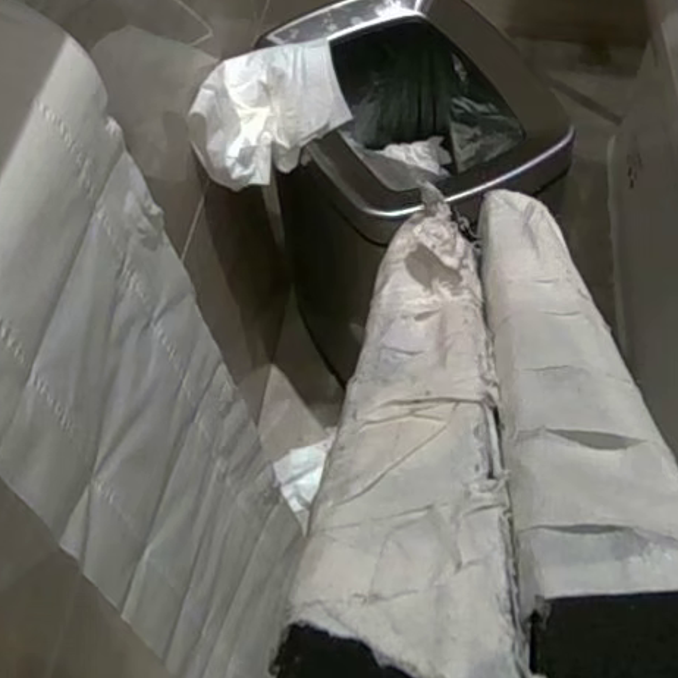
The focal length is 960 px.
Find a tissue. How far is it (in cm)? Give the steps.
Pixel: (266, 106)
Edge pixels: (191, 139), (341, 92)
Apparent span = sqrt((341 - 191)^2 + (139 - 92)^2) = 157 px
Real span: about 10.6 cm
Distance from the camera = focal length * real span / apparent span = 960 * 10.6 / 157 = 64.8 cm
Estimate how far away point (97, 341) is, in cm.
27.0
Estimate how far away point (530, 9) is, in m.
1.15
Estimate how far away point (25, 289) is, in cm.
22.8
